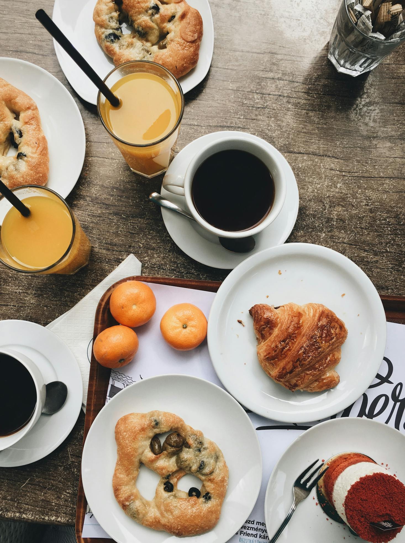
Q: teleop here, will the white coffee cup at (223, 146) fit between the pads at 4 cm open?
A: No
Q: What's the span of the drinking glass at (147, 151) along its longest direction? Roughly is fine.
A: About 12 cm
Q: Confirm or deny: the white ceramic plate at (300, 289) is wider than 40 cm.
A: No
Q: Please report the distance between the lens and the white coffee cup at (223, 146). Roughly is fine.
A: About 48 cm
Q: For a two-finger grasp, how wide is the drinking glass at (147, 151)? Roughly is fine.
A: About 8 cm
